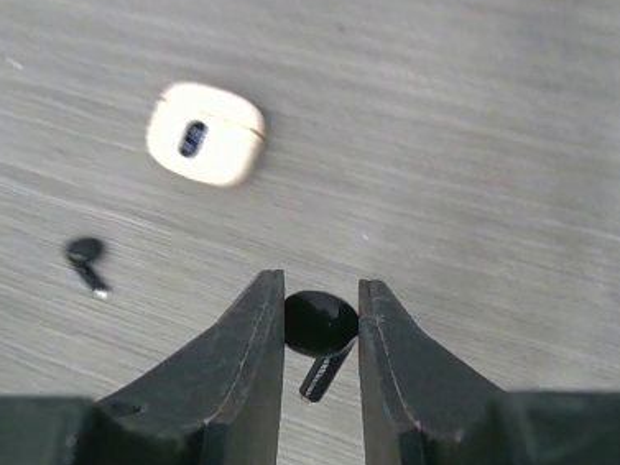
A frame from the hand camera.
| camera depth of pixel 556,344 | 275 mm |
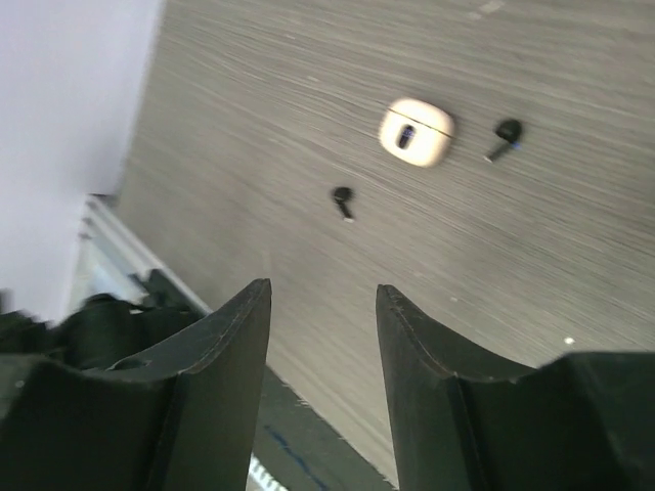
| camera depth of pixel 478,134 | 292 mm |
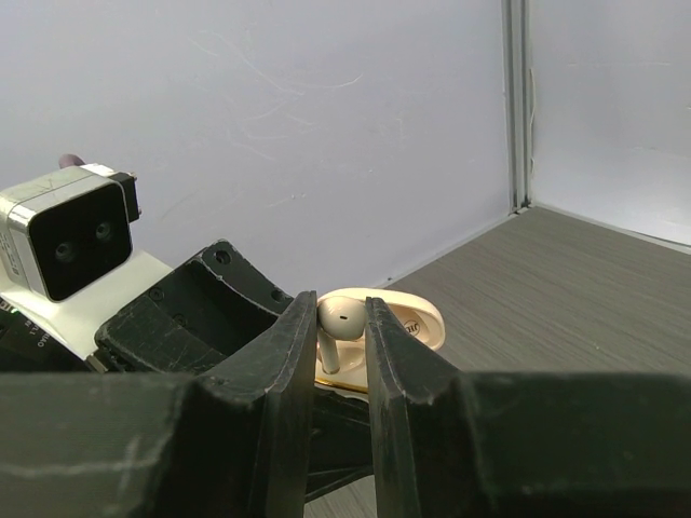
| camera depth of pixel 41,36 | 417 mm |
